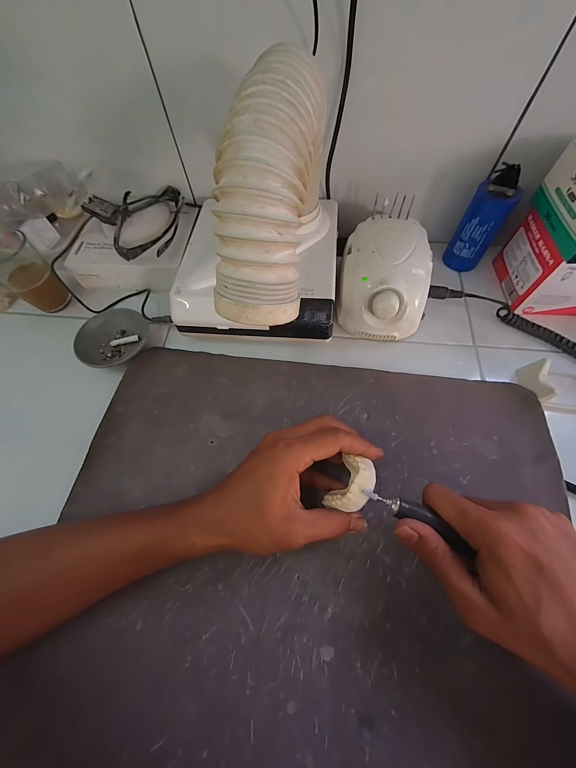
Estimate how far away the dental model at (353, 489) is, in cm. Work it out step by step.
Edge pixels: (364, 457), (341, 511)
Actual span ≈ 5.1 cm
Apparent span = sqrt((364 - 341)^2 + (511 - 457)^2) = 59 px
Focal length ≈ 280 px
Distance from the camera = focal length * actual span / apparent span = 280 * 5.1 / 59 = 24.2 cm
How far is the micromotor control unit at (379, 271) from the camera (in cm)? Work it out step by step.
Edge pixels: (384, 216), (384, 340)
Actual span ≈ 15.5 cm
Apparent span = 340 - 216 = 124 px
Distance from the camera = focal length * actual span / apparent span = 280 * 15.5 / 124 = 35.0 cm
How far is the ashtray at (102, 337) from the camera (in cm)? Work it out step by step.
Edge pixels: (74, 338), (148, 338)
Actual span ≈ 9.6 cm
Apparent span = 148 - 74 = 74 px
Distance from the camera = focal length * actual span / apparent span = 280 * 9.6 / 74 = 36.3 cm
